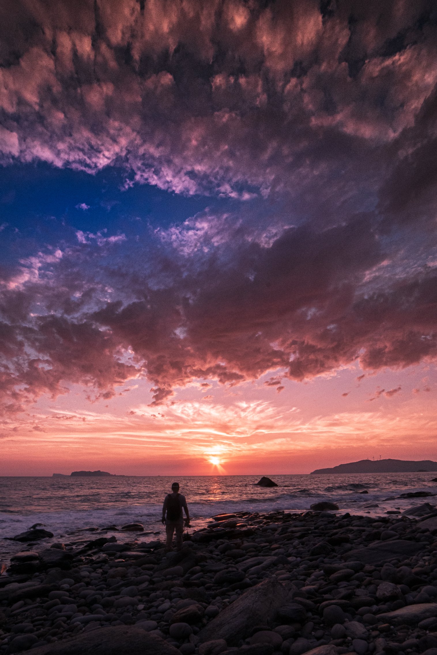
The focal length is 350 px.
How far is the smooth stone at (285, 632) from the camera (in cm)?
564.5
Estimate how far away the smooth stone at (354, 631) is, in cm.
544.5
